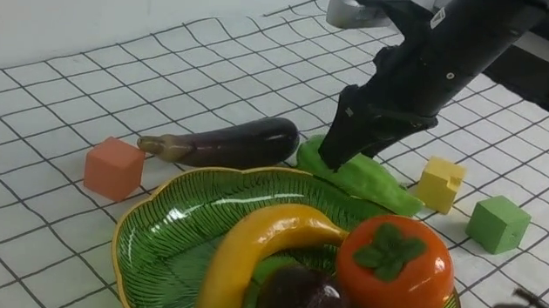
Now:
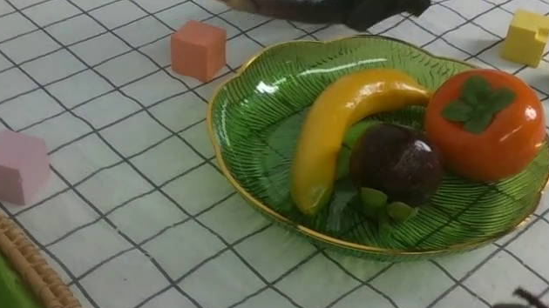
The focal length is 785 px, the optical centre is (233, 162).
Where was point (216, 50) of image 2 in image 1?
[132, 169]
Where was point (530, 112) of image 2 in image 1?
[439, 264]
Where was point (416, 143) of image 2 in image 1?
[326, 289]
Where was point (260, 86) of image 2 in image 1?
[172, 212]
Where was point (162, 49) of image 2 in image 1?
[75, 162]
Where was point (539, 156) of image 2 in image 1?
out of view
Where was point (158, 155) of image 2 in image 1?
[54, 276]
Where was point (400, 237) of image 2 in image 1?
out of view
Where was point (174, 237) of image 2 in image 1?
out of view
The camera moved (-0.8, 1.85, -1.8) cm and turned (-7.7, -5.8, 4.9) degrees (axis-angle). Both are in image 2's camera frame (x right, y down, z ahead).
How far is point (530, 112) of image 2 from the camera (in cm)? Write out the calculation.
Match in image 1: (439, 264)
Lens distortion: small
With the camera's turn undone = (439, 264) rotated by (7.7, 5.8, -4.9) degrees = (529, 138)
Shift in y = 138 − 112 = 26 px
Pixels from centre = 138 − 162 = -24 px
Depth = (focal length × move down − pixels from centre × move ahead) ÷ shift = (785 × 1.85 − (-24) × (-1.8)) ÷ 26 = (1452.25 − 43.2) ÷ 26 = 1409.05 ÷ 26 = 54.2 cm
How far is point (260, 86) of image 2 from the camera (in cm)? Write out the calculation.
Match in image 1: (172, 212)
Lens distortion: small
With the camera's turn undone = (172, 212) rotated by (7.7, 5.8, -4.9) degrees = (252, 108)
Shift in y = 108 − 86 = 22 px
Pixels from centre = 108 − 162 = -54 px
Depth = (focal length × move down − pixels from centre × move ahead) ÷ shift = (785 × 1.85 − (-54) × (-1.8)) ÷ 22 = (1452.25 − 97.2) ÷ 22 = 1355.05 ÷ 22 = 61.6 cm
